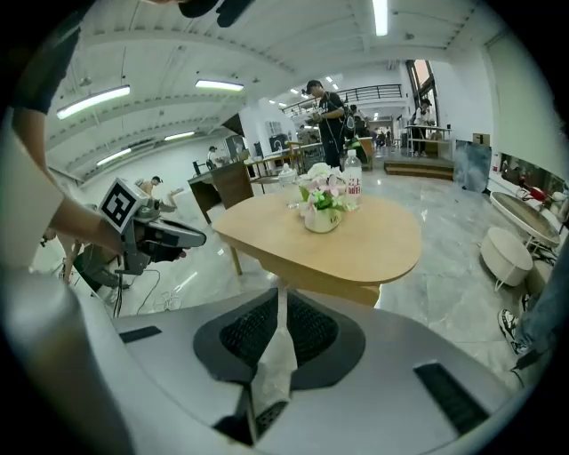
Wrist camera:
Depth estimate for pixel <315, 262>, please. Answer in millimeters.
Roughly 320 millimeters.
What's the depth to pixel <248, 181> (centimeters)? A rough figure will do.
Roughly 161 centimeters.
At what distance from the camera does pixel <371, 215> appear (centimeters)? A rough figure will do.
Roughly 43 centimeters.
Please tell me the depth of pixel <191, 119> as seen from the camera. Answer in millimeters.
Roughly 3118 millimeters.
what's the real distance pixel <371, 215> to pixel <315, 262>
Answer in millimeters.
Roughly 292 millimeters.
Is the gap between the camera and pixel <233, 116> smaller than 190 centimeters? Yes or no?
No.
